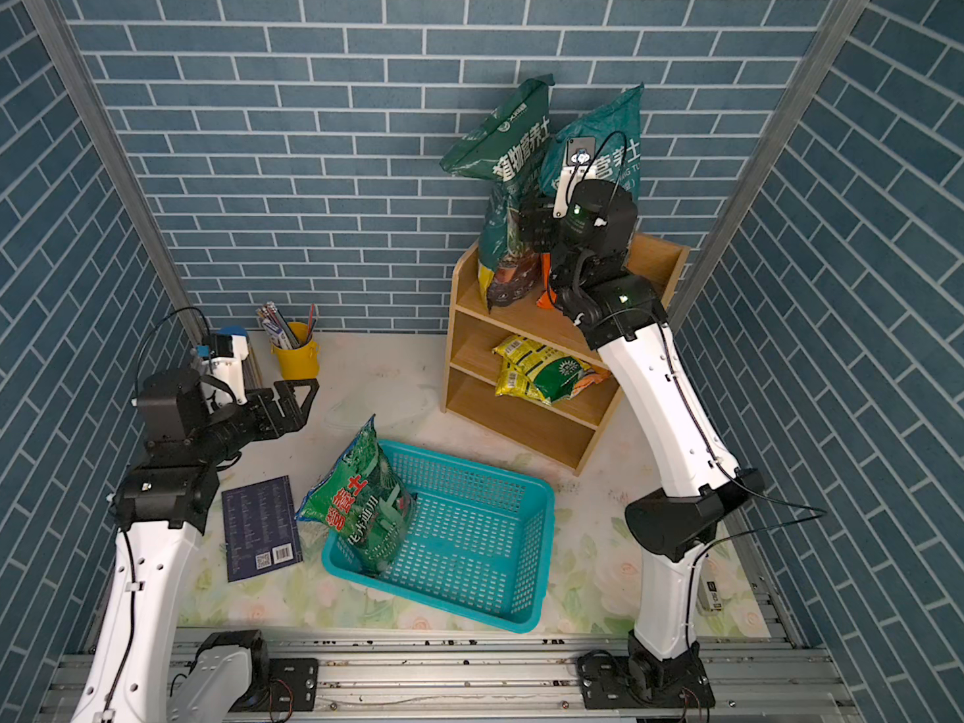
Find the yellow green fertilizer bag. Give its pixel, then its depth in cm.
(528, 368), 88.6 cm
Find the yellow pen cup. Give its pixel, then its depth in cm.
(297, 364), 111.0 cm
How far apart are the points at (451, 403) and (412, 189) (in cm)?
45.4
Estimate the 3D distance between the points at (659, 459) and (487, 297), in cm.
37.8
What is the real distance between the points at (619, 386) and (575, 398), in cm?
35.0
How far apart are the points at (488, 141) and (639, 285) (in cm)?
30.3
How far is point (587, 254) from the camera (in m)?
0.519
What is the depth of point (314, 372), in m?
1.149
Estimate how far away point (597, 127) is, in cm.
69.3
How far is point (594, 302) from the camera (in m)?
0.521
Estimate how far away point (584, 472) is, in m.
0.993
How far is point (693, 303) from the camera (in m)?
1.152
